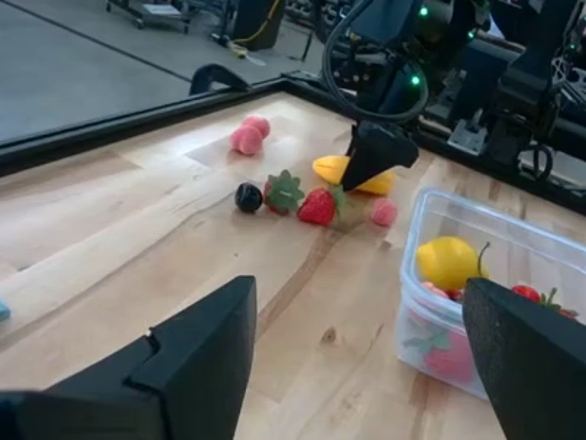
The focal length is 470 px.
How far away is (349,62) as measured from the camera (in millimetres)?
439

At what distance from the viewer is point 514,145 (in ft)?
2.244

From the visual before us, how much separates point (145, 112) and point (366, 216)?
283 millimetres

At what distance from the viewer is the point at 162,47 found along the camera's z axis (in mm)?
3430

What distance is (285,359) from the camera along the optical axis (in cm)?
30.1

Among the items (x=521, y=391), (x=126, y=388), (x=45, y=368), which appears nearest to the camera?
(x=126, y=388)

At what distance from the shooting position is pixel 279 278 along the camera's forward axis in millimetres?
372

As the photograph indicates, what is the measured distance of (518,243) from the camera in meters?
0.407

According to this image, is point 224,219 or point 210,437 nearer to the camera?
point 210,437

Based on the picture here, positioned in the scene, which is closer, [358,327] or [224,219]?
[358,327]

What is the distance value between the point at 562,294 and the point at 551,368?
396mm

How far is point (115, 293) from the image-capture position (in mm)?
315

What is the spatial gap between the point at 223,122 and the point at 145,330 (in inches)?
15.39

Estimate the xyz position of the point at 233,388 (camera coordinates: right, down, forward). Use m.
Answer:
(-0.011, 0.031, 0.087)

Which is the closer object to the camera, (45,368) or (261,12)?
(45,368)

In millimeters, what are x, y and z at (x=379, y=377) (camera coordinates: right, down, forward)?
(57, 103, 306)

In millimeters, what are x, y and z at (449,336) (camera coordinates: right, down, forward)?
(96, 71, 282)

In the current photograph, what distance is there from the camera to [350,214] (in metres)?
0.496

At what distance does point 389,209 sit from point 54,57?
2.841 metres

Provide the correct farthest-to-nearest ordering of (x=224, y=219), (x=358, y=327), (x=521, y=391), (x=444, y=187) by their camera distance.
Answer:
(x=444, y=187) → (x=224, y=219) → (x=358, y=327) → (x=521, y=391)

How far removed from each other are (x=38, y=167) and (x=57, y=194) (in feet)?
0.170

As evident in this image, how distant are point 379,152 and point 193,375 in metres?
0.419

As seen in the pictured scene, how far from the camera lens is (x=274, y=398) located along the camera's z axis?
0.273m
